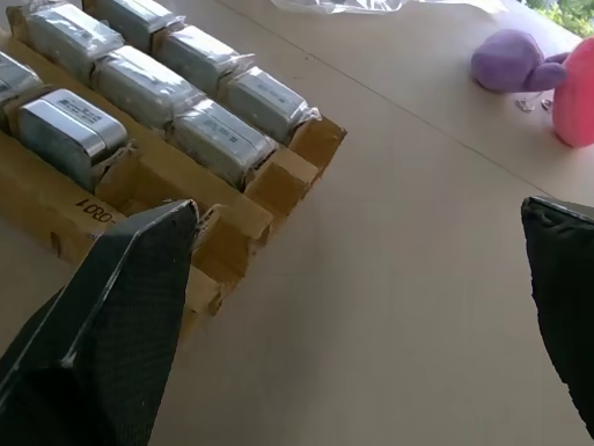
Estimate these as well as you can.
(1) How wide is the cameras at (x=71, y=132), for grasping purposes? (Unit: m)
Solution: 0.043 meters.
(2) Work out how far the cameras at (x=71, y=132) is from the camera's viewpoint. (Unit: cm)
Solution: 19.7 centimeters.
